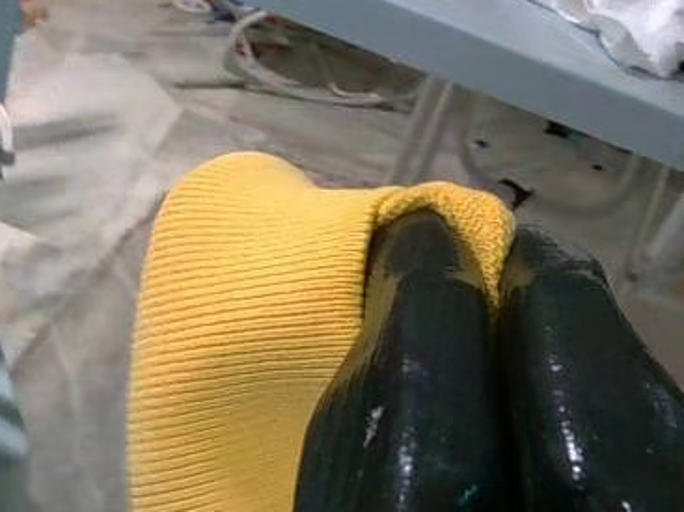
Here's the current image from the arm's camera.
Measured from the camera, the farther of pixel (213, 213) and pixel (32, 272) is pixel (32, 272).
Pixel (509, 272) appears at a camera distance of 8.0 cm.
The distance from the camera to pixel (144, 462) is 9.8 cm.
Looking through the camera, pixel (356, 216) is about 9.6 cm away.
